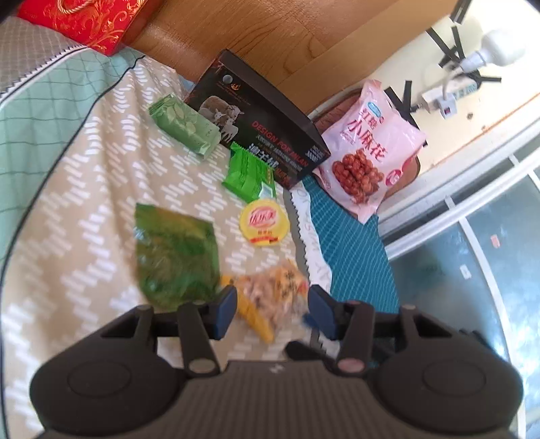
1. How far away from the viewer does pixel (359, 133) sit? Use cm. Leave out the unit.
41.8
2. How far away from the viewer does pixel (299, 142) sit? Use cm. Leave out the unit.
31.2
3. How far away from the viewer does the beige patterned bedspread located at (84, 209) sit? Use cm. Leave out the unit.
12.9
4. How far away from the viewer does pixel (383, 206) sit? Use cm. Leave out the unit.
73.5
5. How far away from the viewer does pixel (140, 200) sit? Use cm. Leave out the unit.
16.8
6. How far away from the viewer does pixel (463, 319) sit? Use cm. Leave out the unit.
47.6
